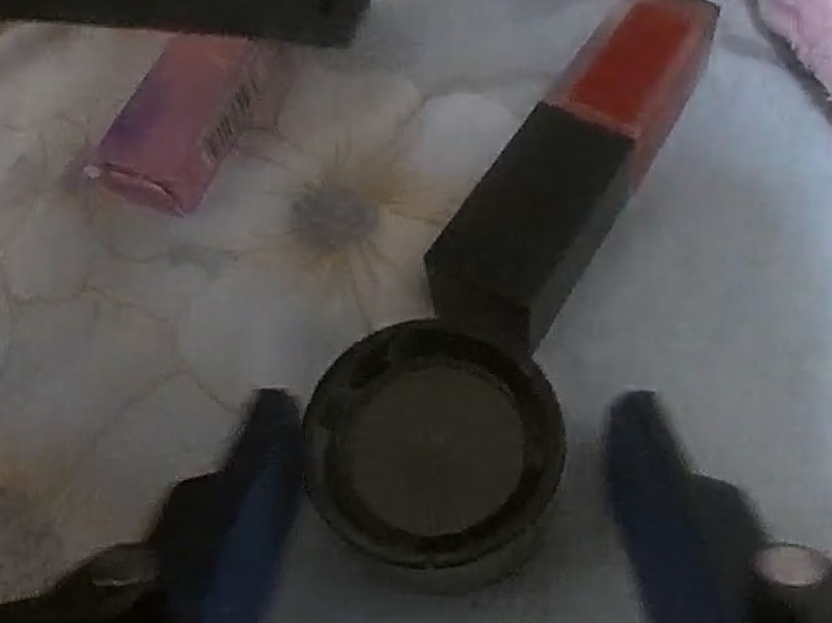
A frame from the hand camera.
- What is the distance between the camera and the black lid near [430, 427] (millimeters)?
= 122
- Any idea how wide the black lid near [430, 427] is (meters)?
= 0.04
